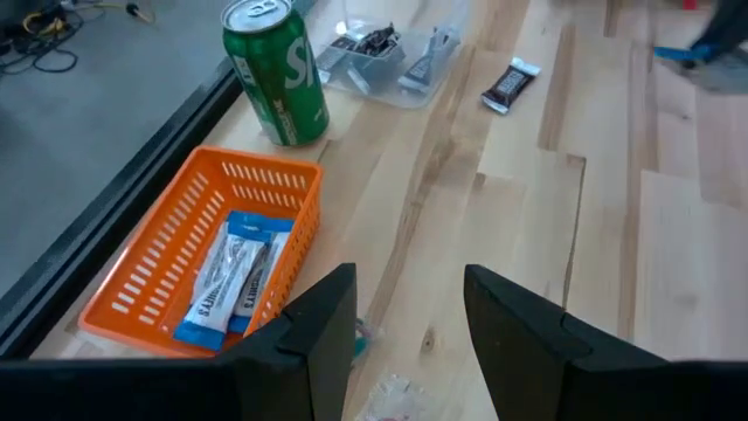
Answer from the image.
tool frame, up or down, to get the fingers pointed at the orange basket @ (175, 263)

The gripper should go down.

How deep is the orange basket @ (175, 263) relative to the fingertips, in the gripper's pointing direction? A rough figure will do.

16 centimetres along the approach axis.

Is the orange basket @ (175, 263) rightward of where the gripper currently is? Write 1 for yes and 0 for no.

0

